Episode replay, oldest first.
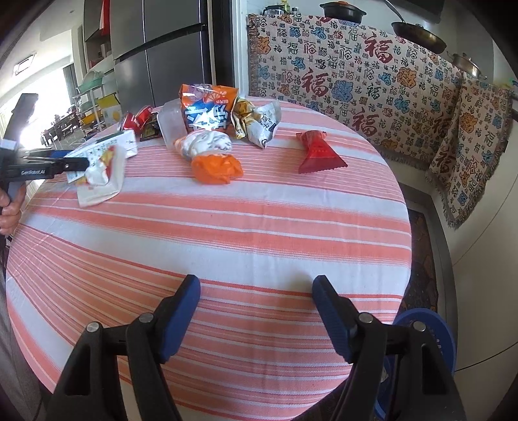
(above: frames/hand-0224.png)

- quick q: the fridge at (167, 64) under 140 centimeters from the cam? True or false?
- true
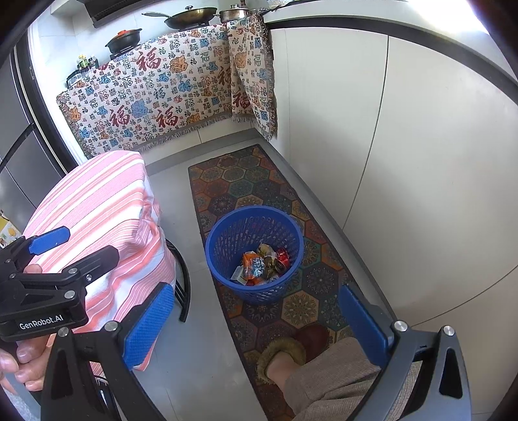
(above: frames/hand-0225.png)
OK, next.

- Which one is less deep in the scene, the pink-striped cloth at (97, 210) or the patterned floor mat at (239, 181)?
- The pink-striped cloth is closer.
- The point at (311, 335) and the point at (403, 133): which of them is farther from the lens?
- The point at (311, 335) sits farther back.
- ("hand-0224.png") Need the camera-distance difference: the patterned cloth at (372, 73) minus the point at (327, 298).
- The patterned cloth at (372, 73) sits 47.8 centimeters further back.
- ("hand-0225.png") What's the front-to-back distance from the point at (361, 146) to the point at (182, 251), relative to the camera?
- Depth difference is 34.5 centimeters.
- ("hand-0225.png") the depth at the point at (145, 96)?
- Looks like 78.7 centimeters.
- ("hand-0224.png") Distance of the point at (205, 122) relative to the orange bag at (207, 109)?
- Best guess: 1.8 centimeters.
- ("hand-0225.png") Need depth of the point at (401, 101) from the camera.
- 27.6 centimeters, roughly.
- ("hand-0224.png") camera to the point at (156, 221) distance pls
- 16.6 centimeters from the camera.
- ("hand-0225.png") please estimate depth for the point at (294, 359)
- I'd say 39.2 centimeters.
